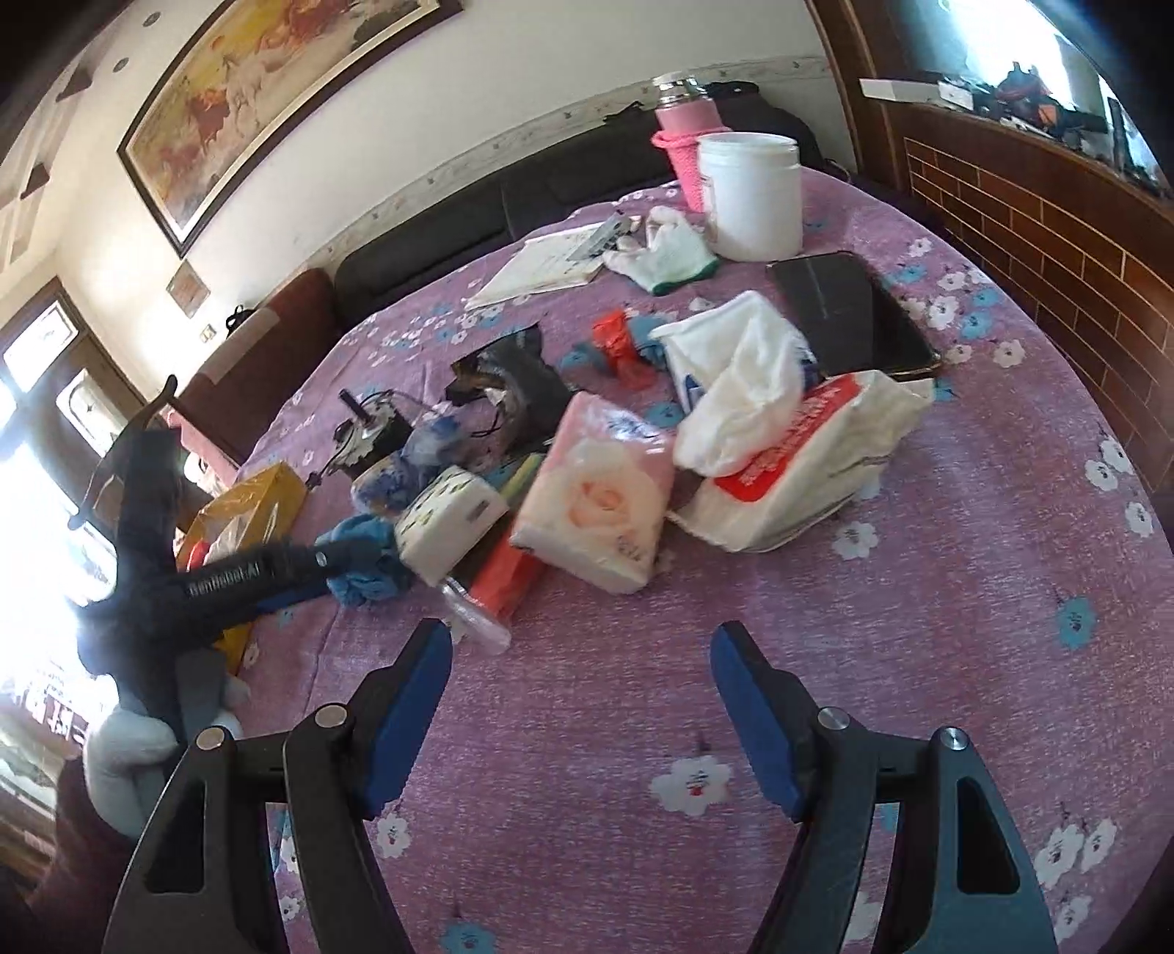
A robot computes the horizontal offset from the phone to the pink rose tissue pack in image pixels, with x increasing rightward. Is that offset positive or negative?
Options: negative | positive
negative
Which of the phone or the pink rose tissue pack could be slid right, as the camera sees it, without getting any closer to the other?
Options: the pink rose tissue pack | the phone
the phone
